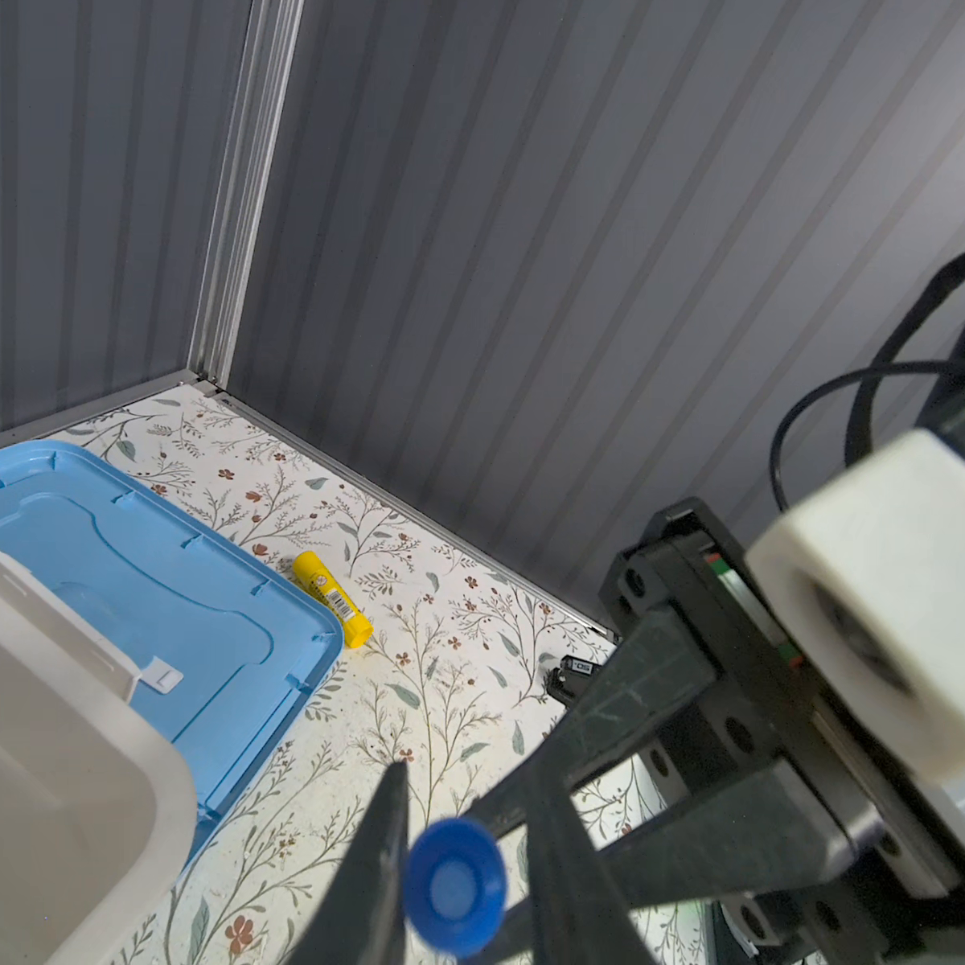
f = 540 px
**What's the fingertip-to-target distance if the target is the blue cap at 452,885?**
0.6 inches

